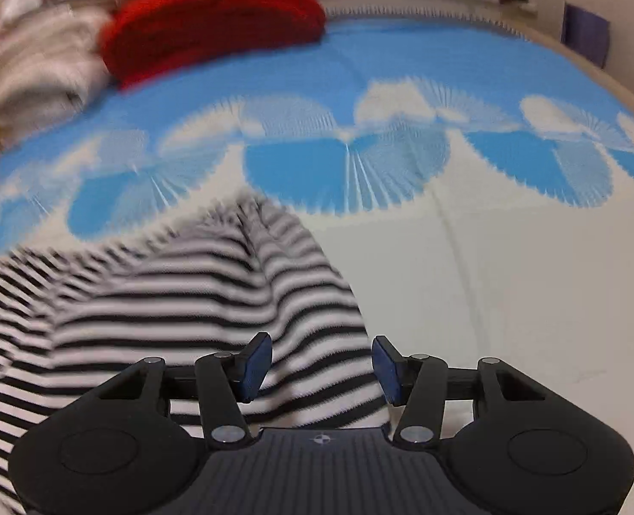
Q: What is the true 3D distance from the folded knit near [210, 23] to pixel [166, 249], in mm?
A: 670 millimeters.
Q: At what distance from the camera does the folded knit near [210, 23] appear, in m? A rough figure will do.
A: 0.58 meters.
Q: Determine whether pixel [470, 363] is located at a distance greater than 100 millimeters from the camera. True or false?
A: True.
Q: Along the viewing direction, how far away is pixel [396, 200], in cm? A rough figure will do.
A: 30 centimeters.
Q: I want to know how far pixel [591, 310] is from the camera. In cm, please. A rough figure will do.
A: 20 centimeters.
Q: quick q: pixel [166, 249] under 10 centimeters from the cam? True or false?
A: False.
